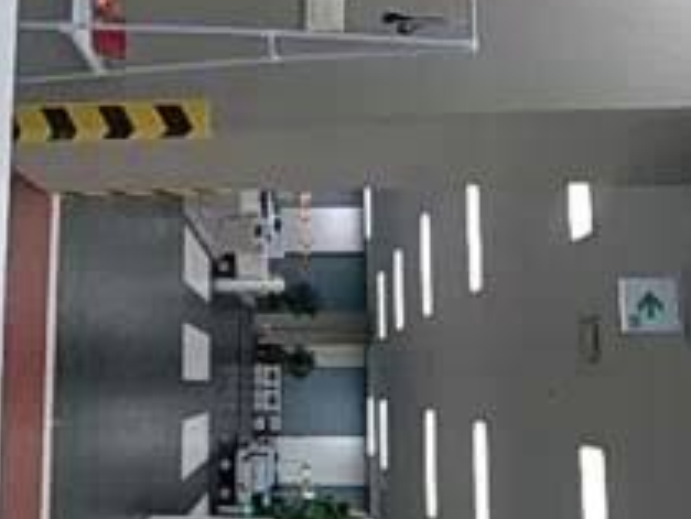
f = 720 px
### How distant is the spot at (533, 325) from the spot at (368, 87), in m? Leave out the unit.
3.27

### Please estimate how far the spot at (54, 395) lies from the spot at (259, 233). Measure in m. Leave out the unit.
5.80

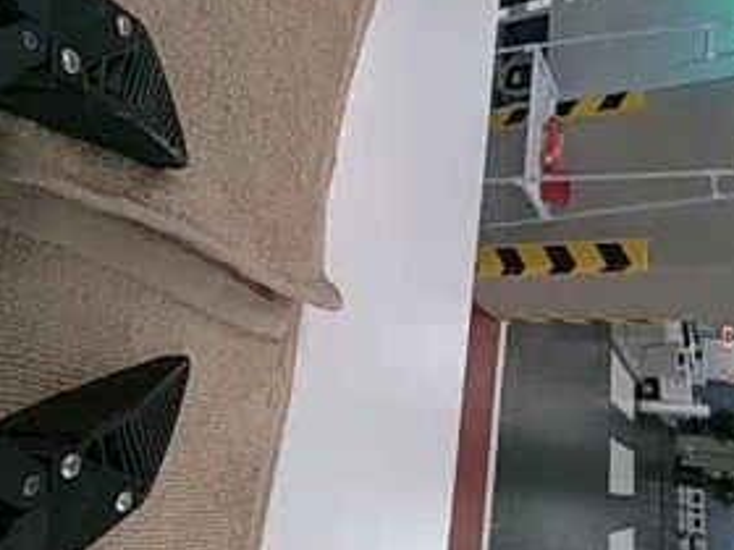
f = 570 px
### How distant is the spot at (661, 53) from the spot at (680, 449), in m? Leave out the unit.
12.32

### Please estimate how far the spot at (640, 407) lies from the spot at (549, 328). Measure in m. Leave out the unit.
4.82

